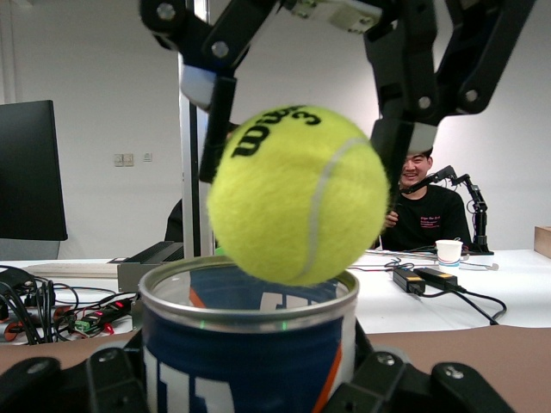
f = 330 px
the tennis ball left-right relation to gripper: Right
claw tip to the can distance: 8 cm
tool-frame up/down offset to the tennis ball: 7 cm up
